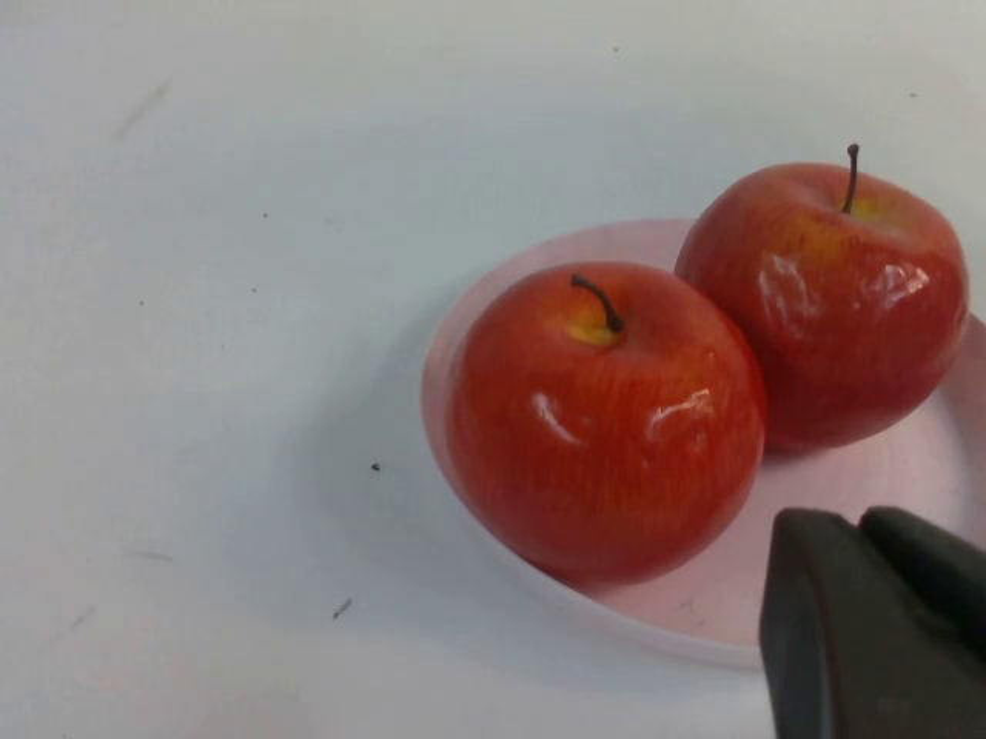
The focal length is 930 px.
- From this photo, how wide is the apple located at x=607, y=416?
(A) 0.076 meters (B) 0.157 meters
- (A)
